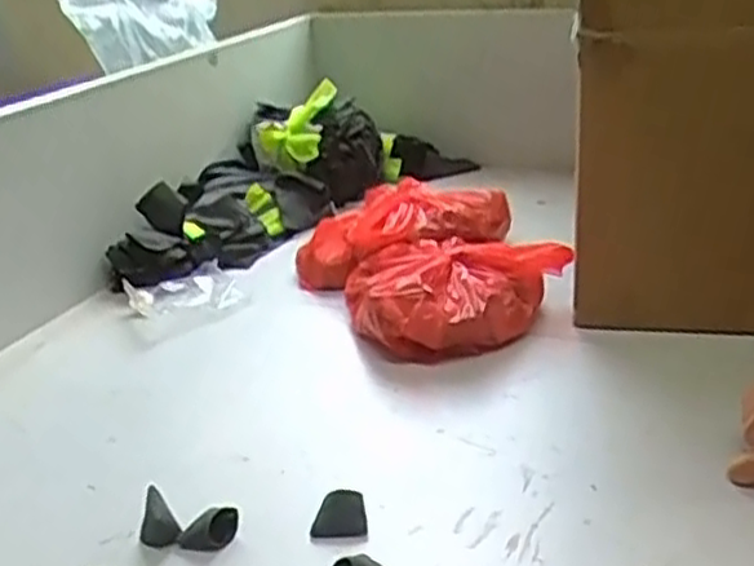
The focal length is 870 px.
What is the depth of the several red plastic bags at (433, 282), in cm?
101.8
